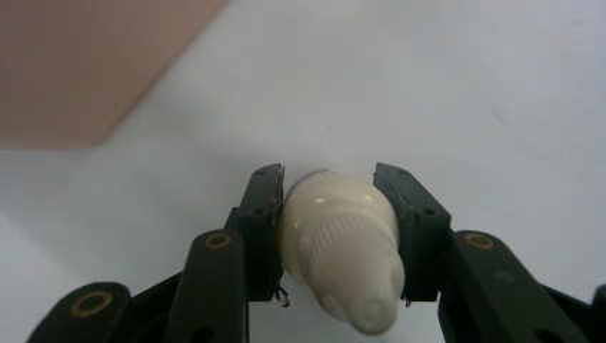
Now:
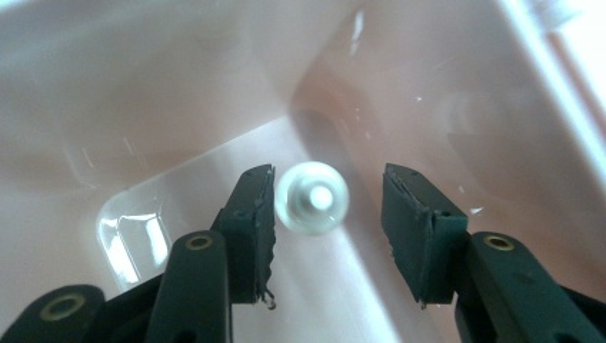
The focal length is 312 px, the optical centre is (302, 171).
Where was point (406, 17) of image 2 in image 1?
out of view
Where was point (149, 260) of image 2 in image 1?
out of view
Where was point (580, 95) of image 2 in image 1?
out of view
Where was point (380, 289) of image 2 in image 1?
out of view
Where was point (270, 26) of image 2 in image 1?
out of view
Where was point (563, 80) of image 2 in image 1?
out of view
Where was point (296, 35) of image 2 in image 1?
out of view
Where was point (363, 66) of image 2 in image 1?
out of view
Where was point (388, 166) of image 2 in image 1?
moved
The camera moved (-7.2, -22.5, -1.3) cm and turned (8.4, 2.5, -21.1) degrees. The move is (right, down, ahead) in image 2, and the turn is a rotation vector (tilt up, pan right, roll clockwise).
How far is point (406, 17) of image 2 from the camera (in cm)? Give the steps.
Match in image 1: out of view, so can't triangulate
Depth ≈ 19.1 cm
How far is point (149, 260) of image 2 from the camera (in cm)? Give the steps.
Match in image 1: out of view, so can't triangulate
Depth ≈ 16.6 cm
